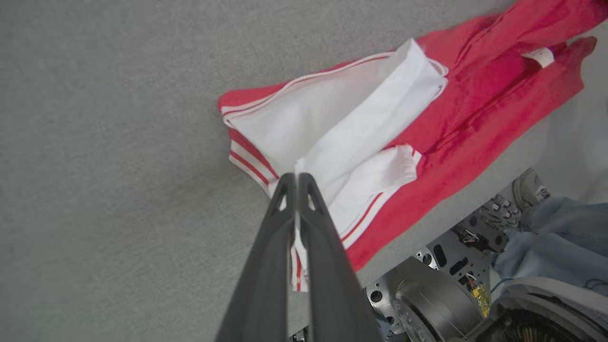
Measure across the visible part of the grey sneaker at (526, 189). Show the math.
True size ~ 11.0 cm
Opposite edges: (514, 197), (541, 181)
Apparent size = sqrt((541 - 514)**2 + (197 - 181)**2) = 31 px
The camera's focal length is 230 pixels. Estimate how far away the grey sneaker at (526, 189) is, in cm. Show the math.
Distance = focal length * true size / apparent size = 230 * 11.0 / 31 = 81.6 cm
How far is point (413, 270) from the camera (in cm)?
49.4
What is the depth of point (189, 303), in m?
0.207
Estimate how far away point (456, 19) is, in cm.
23.9
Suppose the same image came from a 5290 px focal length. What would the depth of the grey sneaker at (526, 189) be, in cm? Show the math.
Distance = focal length * true size / apparent size = 5290 * 11.0 / 31 = 1877.1 cm
